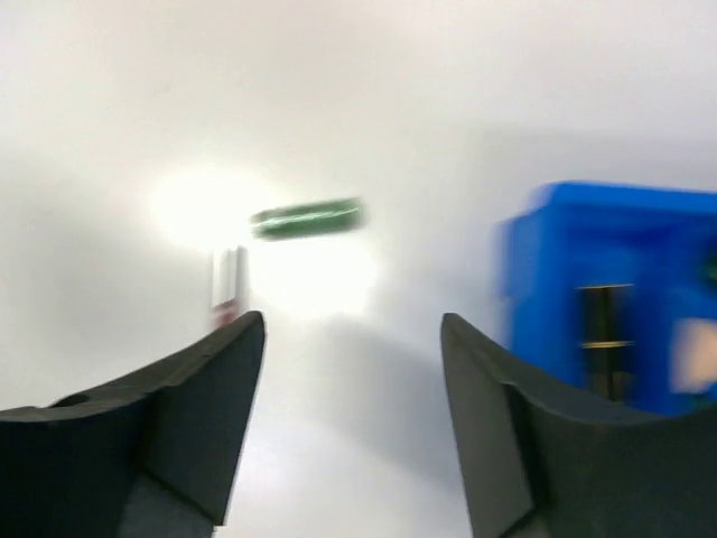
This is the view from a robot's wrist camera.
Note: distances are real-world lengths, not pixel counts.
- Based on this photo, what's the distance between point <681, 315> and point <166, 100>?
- 361 mm.
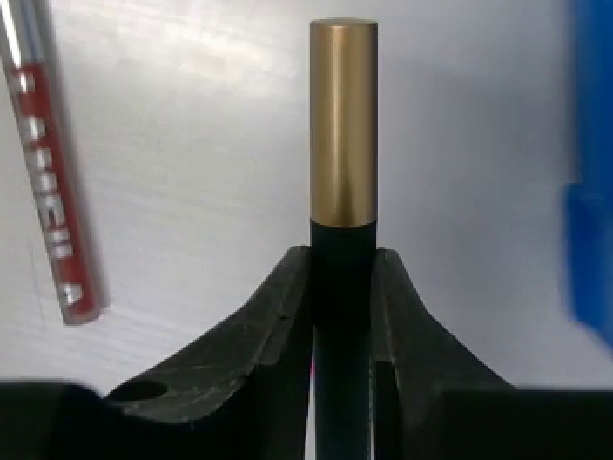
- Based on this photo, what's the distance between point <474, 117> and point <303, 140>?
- 62 mm.
